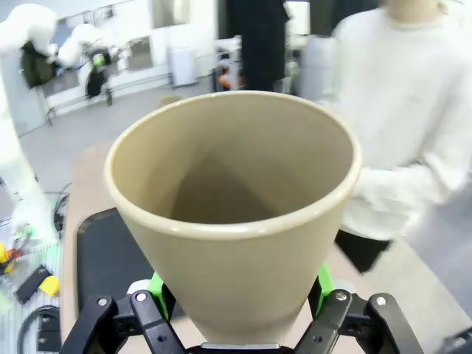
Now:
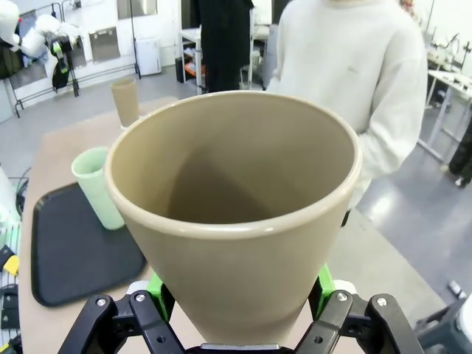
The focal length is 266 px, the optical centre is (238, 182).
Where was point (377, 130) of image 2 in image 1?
[429, 161]
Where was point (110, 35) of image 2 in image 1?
[144, 44]
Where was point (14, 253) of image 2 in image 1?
[50, 273]
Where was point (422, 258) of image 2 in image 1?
[455, 276]
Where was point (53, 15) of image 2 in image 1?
[87, 23]
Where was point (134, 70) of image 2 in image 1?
[168, 80]
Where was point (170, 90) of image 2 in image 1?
hidden
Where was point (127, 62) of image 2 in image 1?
[161, 71]
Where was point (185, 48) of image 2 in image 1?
[221, 58]
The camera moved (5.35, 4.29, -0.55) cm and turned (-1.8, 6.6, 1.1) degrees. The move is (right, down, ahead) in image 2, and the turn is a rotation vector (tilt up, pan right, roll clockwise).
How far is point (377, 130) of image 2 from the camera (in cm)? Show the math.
Same point in image 1: (429, 161)
Lens distortion: too large to triangulate
Depth ≈ 50.2 cm
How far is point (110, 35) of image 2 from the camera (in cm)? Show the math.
Same point in image 1: (144, 44)
Lens distortion: too large to triangulate
Depth ≈ 307.3 cm
